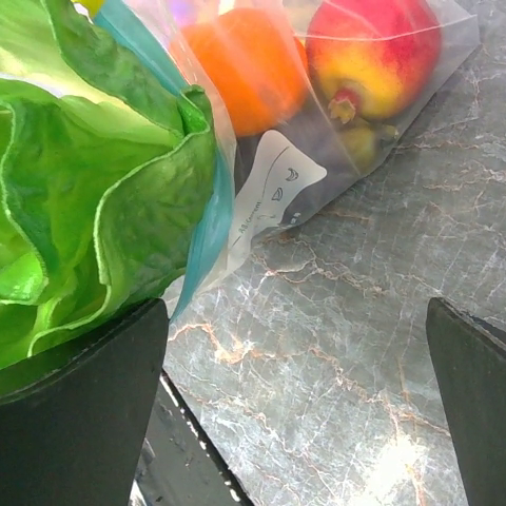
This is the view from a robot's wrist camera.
**If a spotlight sweeping sideways lit the red fruit at [373, 37] first and then the green lettuce, which way was it moving, left or right?**
Left.

**Pulled directly away from the camera, would the green lettuce lead the way ahead of the red fruit at [373, 37]?**
No.

**A list sorted from nearest to farthest from the camera puts the green lettuce before the red fruit at [373, 37]. Is that order wrong or correct?**
Correct.

**If the image centre were the origin and the x-axis pointed right, would the green lettuce's x value be negative or positive?**
Negative.

